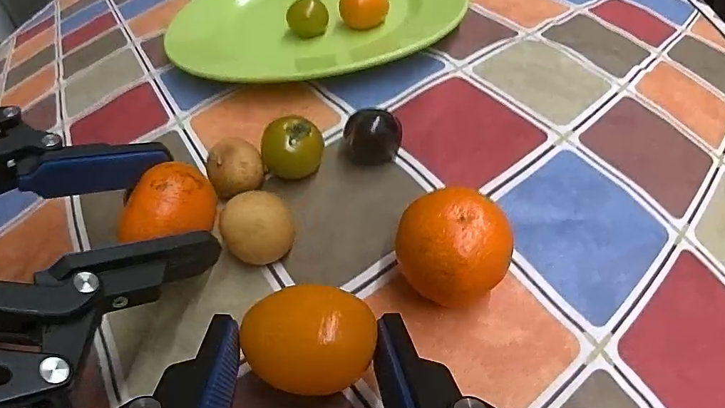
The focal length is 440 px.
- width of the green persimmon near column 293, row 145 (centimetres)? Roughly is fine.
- About 3 centimetres.
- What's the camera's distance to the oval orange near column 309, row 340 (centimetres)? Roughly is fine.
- About 10 centimetres.
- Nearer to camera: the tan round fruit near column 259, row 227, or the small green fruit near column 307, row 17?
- The tan round fruit.
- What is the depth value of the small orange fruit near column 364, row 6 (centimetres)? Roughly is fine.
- About 26 centimetres.
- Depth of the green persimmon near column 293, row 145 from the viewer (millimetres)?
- About 184 millimetres.
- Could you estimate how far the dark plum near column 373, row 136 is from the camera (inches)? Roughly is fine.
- About 7 inches.
